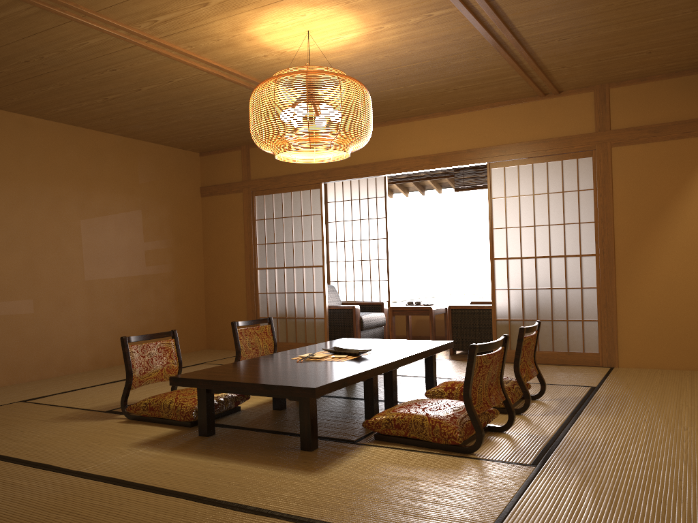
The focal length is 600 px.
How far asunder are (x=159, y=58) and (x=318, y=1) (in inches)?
56.9

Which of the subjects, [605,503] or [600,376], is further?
[600,376]

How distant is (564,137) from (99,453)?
456 cm

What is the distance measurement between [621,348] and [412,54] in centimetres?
310

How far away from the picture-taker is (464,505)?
7.68ft

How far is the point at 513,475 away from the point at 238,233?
537 cm

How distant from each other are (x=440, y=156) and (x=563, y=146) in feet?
3.88

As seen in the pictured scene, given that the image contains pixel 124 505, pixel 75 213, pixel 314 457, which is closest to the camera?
pixel 124 505

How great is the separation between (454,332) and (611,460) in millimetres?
3612

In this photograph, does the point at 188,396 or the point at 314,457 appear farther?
the point at 188,396

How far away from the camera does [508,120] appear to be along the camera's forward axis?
5.75 m

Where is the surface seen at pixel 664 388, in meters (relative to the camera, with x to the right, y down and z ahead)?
(2.29, 0.83, 4.37)

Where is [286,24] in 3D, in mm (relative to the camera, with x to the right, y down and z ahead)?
(-395, -1576, 3825)

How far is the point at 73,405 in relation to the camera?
4496mm

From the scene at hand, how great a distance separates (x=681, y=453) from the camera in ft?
9.44

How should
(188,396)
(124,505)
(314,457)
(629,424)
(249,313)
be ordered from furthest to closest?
1. (249,313)
2. (188,396)
3. (629,424)
4. (314,457)
5. (124,505)

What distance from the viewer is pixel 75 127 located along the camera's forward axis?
6.14 meters

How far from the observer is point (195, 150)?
753 cm

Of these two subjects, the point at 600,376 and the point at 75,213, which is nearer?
the point at 600,376

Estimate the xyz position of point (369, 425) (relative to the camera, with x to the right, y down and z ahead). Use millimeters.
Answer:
(112, 819, 3258)

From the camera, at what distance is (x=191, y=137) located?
683 cm

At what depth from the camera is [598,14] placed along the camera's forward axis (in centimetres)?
383

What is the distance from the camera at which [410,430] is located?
10.3 feet
